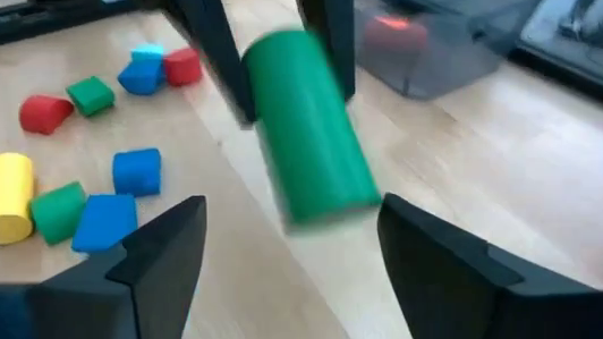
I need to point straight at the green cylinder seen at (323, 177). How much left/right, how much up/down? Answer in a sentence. Relative to where the gripper currently aims, the green cylinder seen at (323, 177) lies 0.8 cm to the right and 1.1 cm up.
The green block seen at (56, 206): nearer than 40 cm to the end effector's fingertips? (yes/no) Yes
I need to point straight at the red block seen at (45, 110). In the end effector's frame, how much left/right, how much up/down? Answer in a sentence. The gripper should go 19.5 cm to the left and 2.8 cm down.
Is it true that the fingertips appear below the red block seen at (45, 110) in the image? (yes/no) Yes.
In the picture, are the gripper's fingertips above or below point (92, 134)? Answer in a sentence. In the picture, the gripper's fingertips are below point (92, 134).
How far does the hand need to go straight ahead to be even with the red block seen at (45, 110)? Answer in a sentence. For the fingertips to be even with the red block seen at (45, 110), the arm must advance 21.3 cm.
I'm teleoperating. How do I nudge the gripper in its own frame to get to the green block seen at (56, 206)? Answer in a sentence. The gripper should go 14.2 cm to the left, 6.6 cm down and 11.3 cm forward.
